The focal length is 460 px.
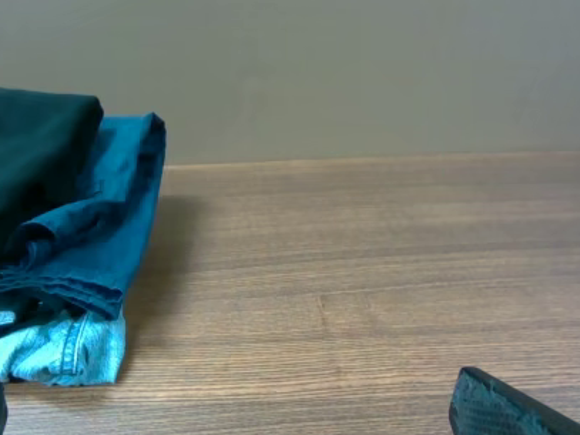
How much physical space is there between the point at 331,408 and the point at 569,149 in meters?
0.551

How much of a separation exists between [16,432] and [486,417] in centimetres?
28.0

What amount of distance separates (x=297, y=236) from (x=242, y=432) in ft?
0.727

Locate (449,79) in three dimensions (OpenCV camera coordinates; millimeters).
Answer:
(192, -169, 597)

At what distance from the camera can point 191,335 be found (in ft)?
1.103

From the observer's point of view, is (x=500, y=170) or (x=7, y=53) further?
(x=500, y=170)

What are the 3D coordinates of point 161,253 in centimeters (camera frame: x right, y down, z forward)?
(-12.2, 3.4, 42.5)

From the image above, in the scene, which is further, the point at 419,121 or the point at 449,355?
the point at 419,121

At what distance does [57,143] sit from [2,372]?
0.557ft

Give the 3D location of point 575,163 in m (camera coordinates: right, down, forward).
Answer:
(0.350, -0.067, 0.621)

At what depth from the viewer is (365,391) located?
0.303 m

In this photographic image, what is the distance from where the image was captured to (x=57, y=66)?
1.707 feet

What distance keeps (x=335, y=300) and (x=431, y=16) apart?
0.364 metres

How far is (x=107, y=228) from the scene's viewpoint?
1.087 ft

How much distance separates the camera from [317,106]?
59.3 cm

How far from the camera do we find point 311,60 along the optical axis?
0.561 metres

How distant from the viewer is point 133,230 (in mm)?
342

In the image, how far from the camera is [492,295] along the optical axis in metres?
0.391

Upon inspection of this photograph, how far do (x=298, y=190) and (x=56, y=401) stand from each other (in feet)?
1.123

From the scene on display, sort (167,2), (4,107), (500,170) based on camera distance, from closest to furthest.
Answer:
1. (4,107)
2. (167,2)
3. (500,170)

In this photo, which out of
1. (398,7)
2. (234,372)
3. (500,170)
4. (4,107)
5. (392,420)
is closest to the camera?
(392,420)

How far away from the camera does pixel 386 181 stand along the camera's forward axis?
56.5cm
